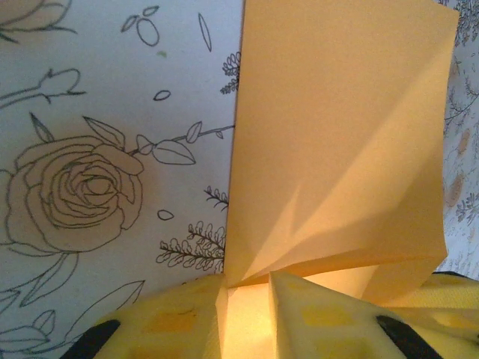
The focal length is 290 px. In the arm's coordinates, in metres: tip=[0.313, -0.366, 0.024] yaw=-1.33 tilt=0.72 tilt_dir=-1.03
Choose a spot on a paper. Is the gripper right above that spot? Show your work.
Paper: at (334, 188)
Going straight down, the gripper lands at: (239, 280)
Gap right in the picture: about 0.044 m
Gap up in the picture: about 0.023 m
Picture right, in the arm's axes = (cos(yaw), sin(yaw)) = (cos(-1.33), sin(-1.33)) = (0.238, -0.971)
Picture up, in the arm's axes = (-sin(yaw), cos(yaw)) = (0.971, 0.238)
Move = gap right * picture right + gap up * picture up = 0.044 * (0.238, -0.971) + 0.023 * (0.971, 0.238) = (0.033, -0.037) m
New position = tip + move = (0.313, -0.366) + (0.033, -0.037) = (0.346, -0.403) m
Distance to move = sqrt(0.033^2 + (-0.037)^2) = 0.050 m
Lined up (within 0.02 m)? 0.050 >= 0.02, so no
